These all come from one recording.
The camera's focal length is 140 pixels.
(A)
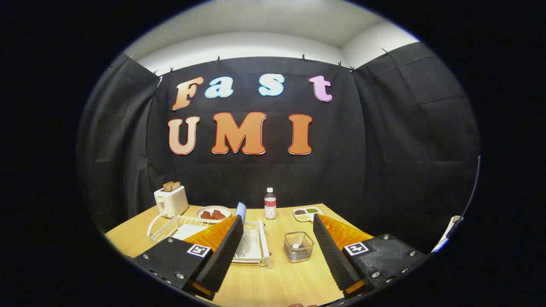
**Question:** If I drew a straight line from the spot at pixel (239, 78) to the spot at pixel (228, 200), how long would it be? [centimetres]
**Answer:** 98.0

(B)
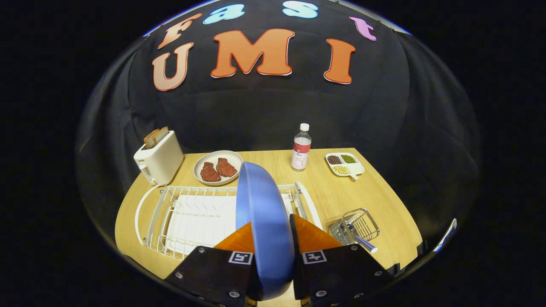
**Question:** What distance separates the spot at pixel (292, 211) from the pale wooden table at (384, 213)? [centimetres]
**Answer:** 31.5

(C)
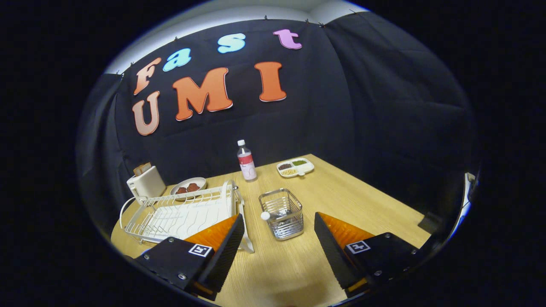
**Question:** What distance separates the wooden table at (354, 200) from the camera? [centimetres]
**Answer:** 34.0

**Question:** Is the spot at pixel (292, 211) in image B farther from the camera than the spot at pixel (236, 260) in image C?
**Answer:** yes

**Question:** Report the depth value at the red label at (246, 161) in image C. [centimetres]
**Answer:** 54.6

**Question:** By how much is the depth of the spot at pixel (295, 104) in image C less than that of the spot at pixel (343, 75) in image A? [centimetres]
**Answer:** 12.4

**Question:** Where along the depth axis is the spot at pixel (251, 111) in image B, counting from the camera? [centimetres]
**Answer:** 57.8

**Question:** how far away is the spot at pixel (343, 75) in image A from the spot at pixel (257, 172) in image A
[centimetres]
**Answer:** 113.4

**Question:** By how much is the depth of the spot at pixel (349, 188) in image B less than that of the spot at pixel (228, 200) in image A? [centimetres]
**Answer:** 41.5

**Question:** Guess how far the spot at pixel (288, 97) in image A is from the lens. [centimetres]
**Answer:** 86.4

